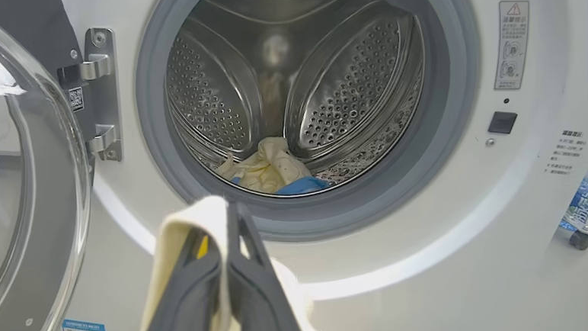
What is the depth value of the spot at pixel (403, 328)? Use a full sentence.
In this image, the depth of the spot at pixel (403, 328) is roughly 51.2 cm.
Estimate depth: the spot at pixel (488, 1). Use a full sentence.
The estimated depth of the spot at pixel (488, 1) from the camera is 35.7 cm.
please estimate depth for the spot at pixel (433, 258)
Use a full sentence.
Along the camera's viewing axis, the spot at pixel (433, 258) is 46.5 cm out.
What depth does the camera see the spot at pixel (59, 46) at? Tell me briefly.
The spot at pixel (59, 46) sits 26.8 cm from the camera.
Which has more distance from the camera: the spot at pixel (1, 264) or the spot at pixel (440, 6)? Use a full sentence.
Ranking the spot at pixel (440, 6) and the spot at pixel (1, 264) by depth, the farther comes out as the spot at pixel (440, 6).
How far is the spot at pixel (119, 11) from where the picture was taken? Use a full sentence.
The photo places the spot at pixel (119, 11) at a depth of 32.3 cm.
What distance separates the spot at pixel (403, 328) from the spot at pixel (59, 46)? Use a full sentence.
Measured point to point, the spot at pixel (403, 328) and the spot at pixel (59, 46) are 50.7 cm apart.
